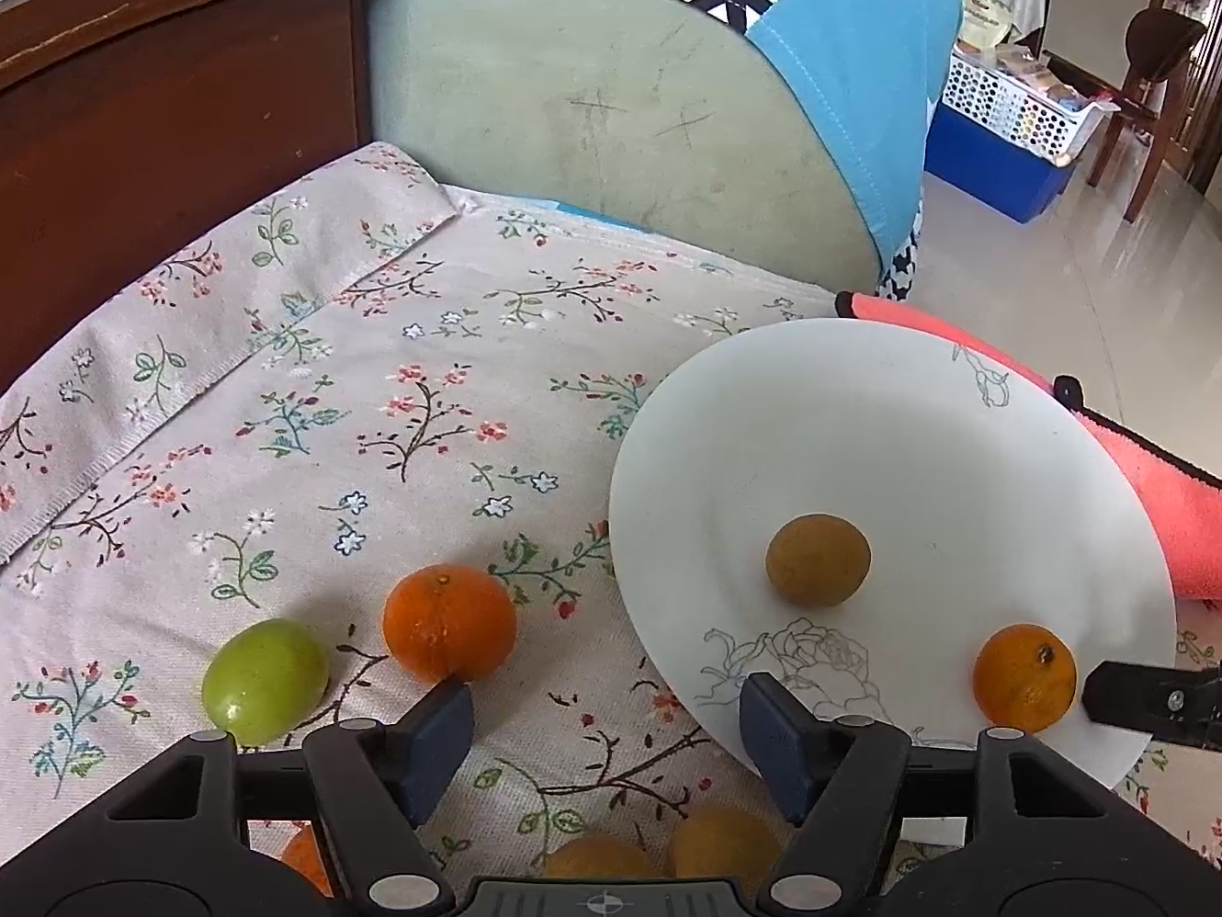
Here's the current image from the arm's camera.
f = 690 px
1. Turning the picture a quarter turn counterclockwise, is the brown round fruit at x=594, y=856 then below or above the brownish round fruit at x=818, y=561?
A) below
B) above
A
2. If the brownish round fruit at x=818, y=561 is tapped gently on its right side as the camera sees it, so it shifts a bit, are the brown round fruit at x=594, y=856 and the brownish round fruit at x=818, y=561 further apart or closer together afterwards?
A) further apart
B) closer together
B
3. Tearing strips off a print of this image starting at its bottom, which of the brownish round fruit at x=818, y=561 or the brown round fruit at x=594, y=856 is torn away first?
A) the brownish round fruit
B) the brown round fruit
B
